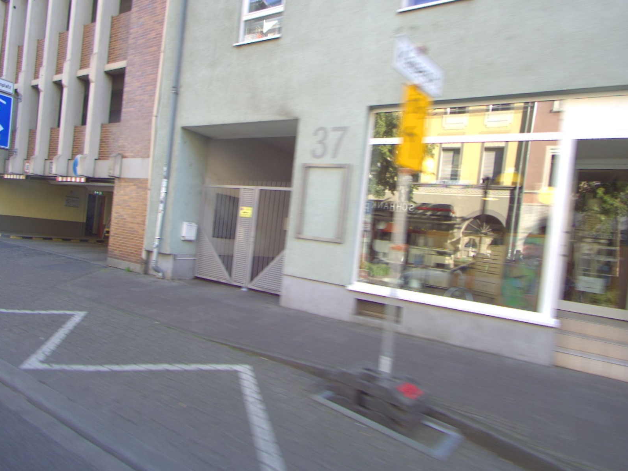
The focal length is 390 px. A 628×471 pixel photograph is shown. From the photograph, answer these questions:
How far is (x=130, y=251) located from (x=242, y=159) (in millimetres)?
3538

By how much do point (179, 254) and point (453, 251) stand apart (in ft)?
18.6

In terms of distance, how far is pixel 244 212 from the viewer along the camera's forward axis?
321 inches

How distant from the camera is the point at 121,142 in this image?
30.9ft

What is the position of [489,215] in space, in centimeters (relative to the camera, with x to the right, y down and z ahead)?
(553, -59, 1246)

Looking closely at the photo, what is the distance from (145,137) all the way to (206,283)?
3656 millimetres

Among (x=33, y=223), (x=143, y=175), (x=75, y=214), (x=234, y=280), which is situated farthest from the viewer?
(x=75, y=214)

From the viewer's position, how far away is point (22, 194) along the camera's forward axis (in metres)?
15.6

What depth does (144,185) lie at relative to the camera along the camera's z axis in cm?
890

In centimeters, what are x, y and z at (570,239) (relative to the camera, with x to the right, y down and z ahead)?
(395, 6, 613)

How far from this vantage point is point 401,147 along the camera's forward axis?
3021 millimetres

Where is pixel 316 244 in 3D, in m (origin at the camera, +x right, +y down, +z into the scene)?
(0.03, 0.15, 6.46)

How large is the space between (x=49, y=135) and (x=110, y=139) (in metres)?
3.03

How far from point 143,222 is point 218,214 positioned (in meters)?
1.73

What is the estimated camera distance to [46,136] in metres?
11.4

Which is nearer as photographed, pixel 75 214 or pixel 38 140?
pixel 38 140

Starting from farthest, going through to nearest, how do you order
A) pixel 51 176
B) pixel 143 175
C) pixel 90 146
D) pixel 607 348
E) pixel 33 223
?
pixel 33 223 > pixel 51 176 > pixel 90 146 > pixel 143 175 > pixel 607 348

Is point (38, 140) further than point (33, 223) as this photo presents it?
No

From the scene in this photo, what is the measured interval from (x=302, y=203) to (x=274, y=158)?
5150 mm

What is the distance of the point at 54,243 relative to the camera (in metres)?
13.7

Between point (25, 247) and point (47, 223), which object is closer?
point (25, 247)

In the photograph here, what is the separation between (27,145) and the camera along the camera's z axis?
12096mm

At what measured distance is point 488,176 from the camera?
1172 cm
